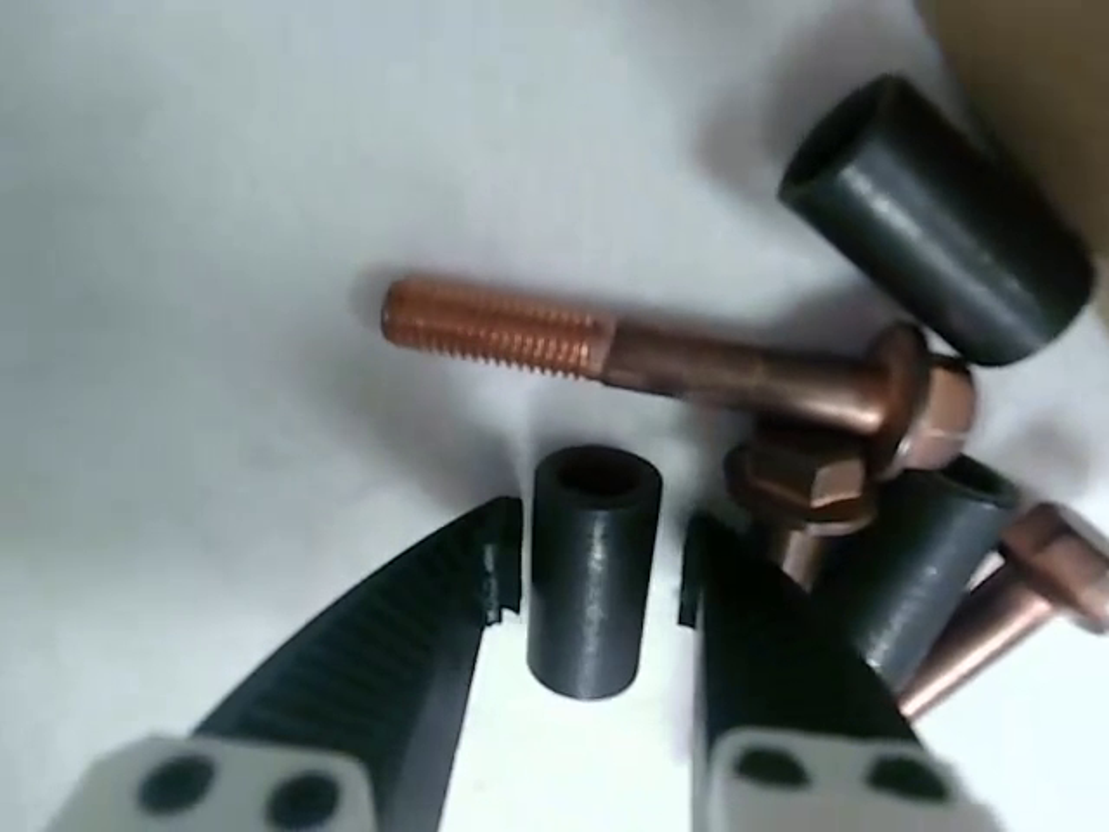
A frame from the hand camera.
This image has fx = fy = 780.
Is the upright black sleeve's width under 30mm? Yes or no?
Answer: Yes.
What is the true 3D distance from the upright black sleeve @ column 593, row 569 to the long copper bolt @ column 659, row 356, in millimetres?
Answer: 30mm.
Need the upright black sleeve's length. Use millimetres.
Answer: 36mm.
